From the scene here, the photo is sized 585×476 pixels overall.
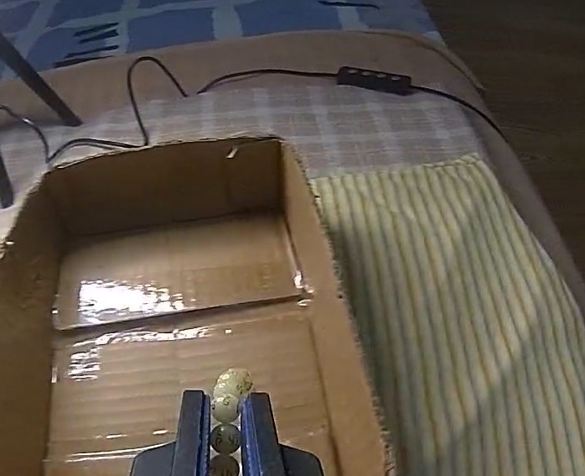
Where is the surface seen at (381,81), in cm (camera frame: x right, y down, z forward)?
(8.6, -14.6, 46.4)

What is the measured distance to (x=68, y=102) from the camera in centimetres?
47.6

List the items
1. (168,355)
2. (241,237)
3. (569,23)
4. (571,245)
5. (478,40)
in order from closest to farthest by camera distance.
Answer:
(168,355)
(241,237)
(571,245)
(478,40)
(569,23)

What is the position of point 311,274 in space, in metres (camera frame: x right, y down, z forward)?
(0.011, 0.021, 0.289)

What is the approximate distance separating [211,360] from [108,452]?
0.077 m

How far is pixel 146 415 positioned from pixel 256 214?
0.505ft

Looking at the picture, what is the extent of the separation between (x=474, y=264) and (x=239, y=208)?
0.531 ft

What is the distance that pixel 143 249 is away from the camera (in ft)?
1.086

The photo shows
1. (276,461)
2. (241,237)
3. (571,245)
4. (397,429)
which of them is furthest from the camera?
(571,245)

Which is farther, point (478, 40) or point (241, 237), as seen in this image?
point (478, 40)

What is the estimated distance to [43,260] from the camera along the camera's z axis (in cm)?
30.0

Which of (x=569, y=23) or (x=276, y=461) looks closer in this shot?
(x=276, y=461)

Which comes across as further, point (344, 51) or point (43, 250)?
point (344, 51)

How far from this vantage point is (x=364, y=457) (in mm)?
206

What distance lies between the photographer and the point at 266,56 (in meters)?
0.511

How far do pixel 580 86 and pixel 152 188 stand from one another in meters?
1.215

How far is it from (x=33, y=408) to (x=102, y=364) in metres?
0.049

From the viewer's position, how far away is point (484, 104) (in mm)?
480

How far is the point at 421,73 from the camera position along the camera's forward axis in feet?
1.614

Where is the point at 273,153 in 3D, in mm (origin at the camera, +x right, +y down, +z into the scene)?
(-11, -53, 322)

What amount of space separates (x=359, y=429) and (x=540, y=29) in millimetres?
1512

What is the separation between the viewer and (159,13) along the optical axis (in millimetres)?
647

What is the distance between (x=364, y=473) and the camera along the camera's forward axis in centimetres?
20.3
